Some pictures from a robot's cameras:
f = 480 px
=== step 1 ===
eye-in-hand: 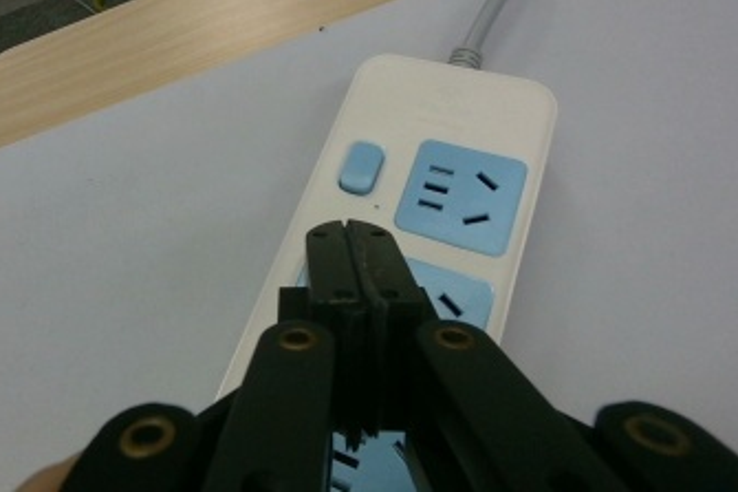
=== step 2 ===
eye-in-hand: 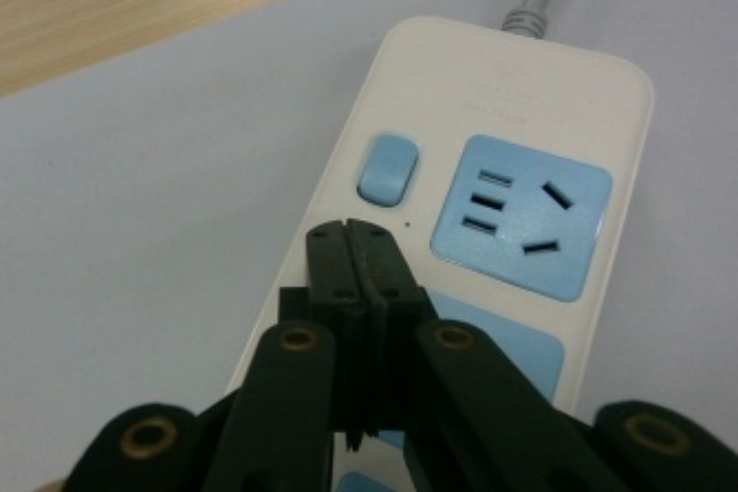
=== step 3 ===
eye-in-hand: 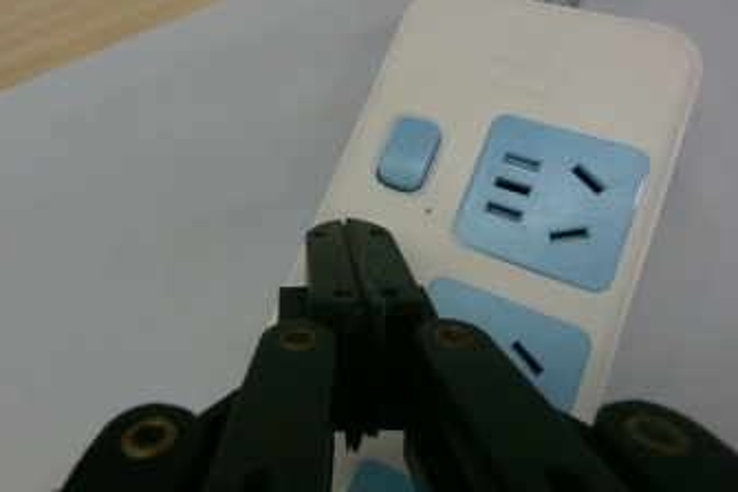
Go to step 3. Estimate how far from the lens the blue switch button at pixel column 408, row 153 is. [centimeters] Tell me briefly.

It's roughly 11.5 cm from the lens.

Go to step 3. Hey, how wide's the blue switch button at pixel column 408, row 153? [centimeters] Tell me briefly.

1.1 cm wide.

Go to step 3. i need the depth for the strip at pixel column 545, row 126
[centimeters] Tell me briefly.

11.0 cm.

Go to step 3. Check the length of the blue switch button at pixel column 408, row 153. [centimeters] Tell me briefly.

close to 1.9 cm

